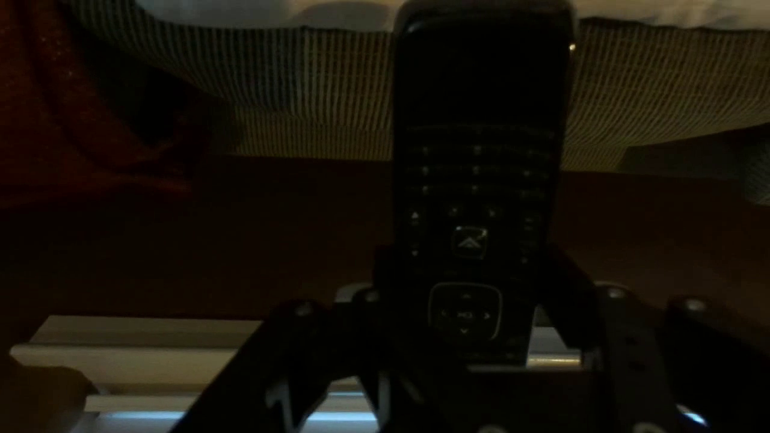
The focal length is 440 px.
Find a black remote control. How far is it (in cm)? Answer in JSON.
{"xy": [482, 52], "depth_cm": 12.1}
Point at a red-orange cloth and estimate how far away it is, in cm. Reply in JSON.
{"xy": [73, 154], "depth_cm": 26.2}
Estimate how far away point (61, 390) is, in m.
0.470
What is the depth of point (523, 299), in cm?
14.9
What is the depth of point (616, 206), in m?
0.548
